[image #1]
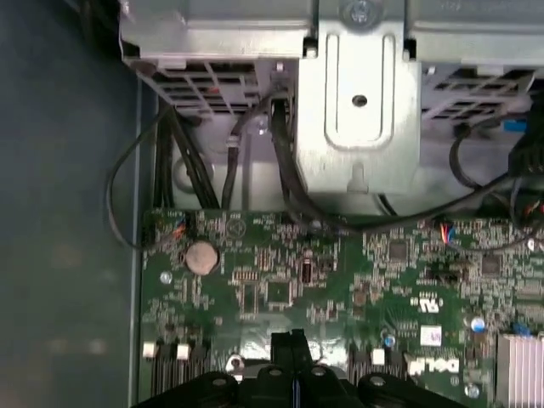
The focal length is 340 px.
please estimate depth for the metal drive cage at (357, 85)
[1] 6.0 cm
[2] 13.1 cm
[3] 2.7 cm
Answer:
[2] 13.1 cm
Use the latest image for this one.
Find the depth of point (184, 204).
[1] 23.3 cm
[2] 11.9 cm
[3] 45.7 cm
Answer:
[1] 23.3 cm
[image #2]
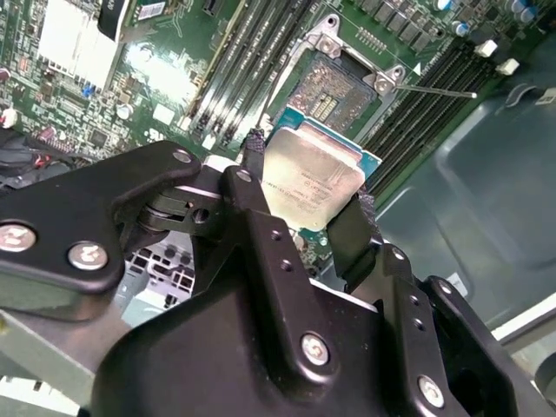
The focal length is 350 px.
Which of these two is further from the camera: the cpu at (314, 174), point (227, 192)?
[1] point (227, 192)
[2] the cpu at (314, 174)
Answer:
[2] the cpu at (314, 174)
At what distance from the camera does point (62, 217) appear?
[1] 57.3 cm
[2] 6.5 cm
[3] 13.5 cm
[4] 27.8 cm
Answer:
[2] 6.5 cm
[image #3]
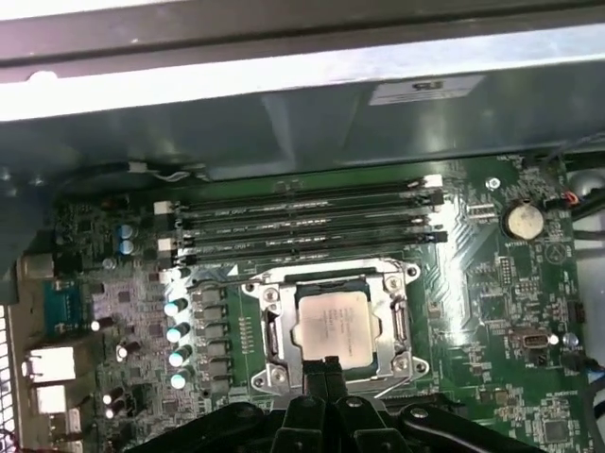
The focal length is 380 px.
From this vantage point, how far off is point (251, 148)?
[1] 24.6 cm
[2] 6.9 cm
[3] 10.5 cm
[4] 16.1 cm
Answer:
[4] 16.1 cm
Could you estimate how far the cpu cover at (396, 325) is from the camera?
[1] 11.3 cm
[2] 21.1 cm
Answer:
[2] 21.1 cm
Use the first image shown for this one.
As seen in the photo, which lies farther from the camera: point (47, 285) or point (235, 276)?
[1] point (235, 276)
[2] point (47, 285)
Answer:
[1] point (235, 276)
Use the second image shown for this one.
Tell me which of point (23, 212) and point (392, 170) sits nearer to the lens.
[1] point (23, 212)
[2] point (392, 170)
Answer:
[1] point (23, 212)
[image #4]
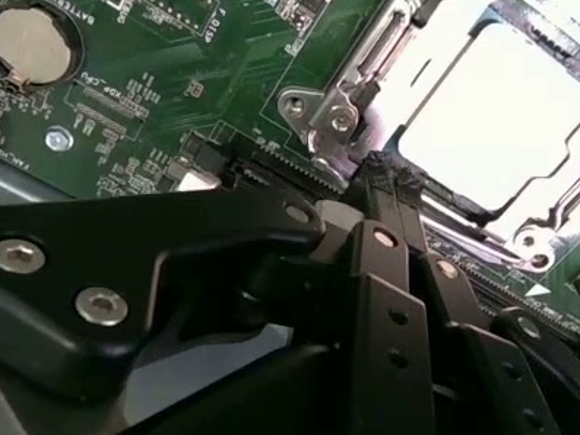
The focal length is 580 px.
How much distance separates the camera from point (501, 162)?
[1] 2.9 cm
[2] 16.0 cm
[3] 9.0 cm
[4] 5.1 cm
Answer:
[2] 16.0 cm
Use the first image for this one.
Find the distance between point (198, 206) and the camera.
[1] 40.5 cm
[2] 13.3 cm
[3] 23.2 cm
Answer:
[3] 23.2 cm
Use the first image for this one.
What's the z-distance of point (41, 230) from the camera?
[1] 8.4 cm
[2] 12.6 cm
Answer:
[2] 12.6 cm
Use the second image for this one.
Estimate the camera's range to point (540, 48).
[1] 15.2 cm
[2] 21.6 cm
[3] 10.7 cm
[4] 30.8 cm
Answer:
[2] 21.6 cm
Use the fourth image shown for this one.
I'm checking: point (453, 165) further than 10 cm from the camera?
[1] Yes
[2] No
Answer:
[1] Yes
